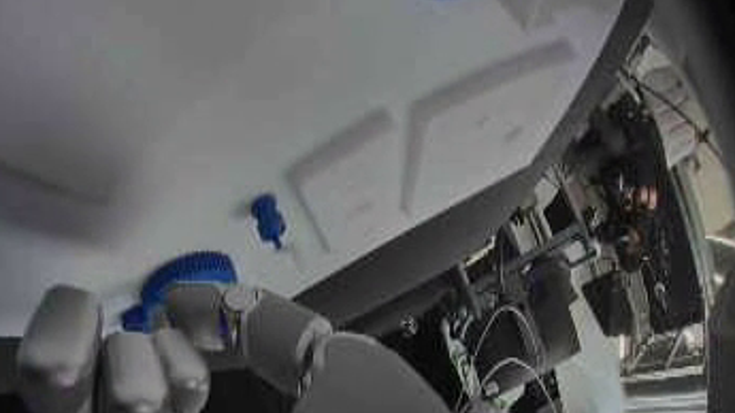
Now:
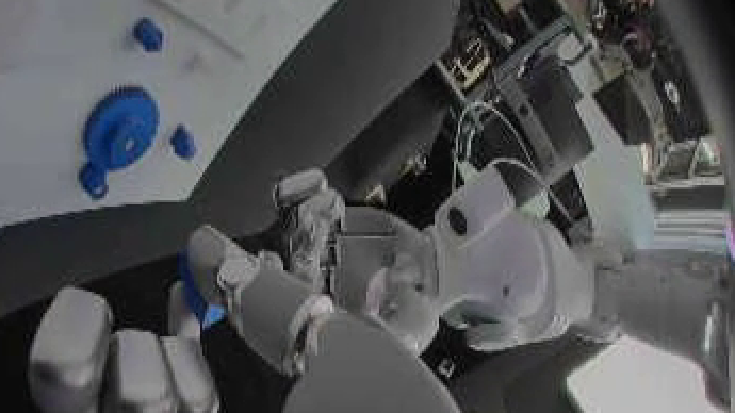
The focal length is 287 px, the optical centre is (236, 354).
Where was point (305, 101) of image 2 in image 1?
[351, 286]
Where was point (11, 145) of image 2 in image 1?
[55, 269]
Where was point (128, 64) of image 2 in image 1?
[228, 233]
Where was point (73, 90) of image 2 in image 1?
[155, 238]
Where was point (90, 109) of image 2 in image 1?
[163, 262]
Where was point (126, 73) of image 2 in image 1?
[221, 240]
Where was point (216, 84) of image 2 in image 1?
[293, 268]
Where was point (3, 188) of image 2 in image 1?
[28, 306]
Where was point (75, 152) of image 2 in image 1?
[128, 295]
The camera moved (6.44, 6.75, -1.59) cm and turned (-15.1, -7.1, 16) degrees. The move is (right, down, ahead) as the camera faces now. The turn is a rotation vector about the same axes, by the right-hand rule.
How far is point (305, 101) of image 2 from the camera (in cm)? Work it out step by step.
In image 1: (351, 286)
Lens distortion: too large to triangulate
Estimated depth ≈ 32.9 cm
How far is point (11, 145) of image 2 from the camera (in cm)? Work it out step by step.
In image 1: (55, 269)
Lens distortion: too large to triangulate
Estimated depth ≈ 12.9 cm
